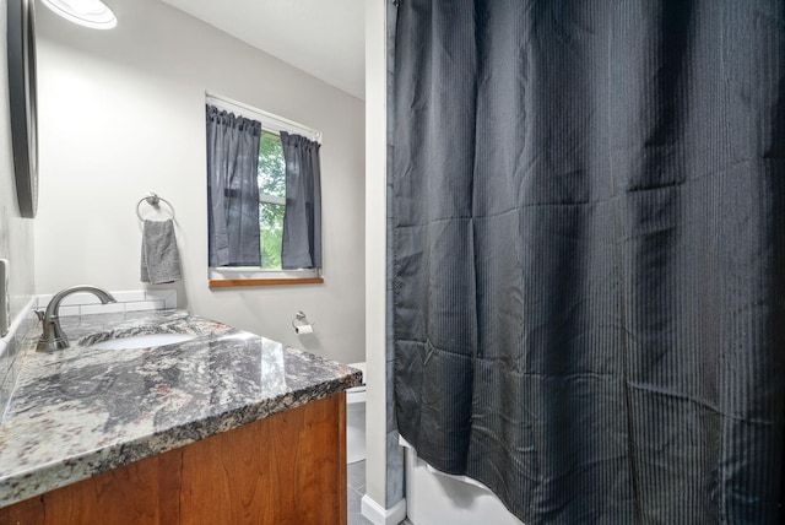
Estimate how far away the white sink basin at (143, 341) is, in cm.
108.7
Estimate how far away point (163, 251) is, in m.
1.490
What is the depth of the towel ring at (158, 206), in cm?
153.7
